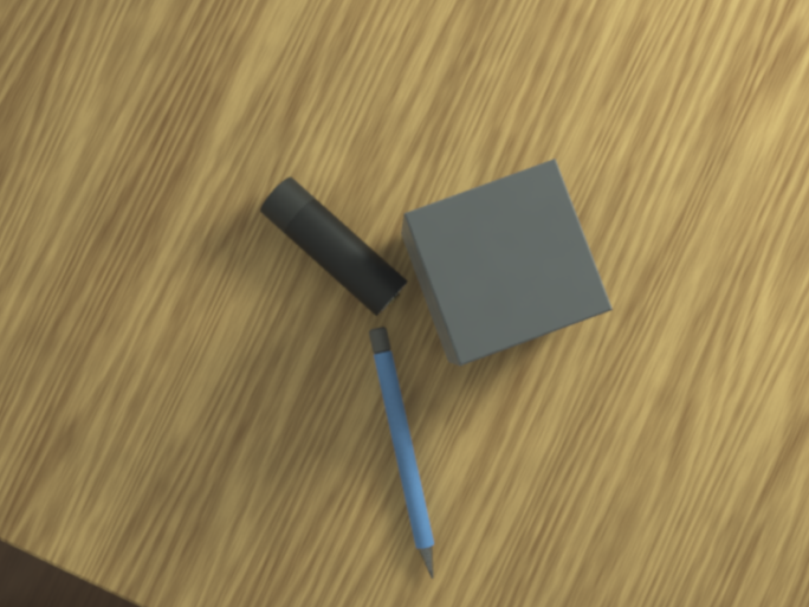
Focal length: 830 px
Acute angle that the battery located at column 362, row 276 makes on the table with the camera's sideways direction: 42°
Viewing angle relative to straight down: 3°
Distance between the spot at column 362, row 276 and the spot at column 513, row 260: 0.072 metres
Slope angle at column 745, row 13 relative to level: 0°
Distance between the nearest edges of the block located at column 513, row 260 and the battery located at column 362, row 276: 0.005 metres
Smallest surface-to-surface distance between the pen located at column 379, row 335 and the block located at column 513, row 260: 0.021 metres
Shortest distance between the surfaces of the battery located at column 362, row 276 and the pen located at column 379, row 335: 0.005 metres
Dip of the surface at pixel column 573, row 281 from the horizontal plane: 0°
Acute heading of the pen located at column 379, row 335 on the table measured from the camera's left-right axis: 77°
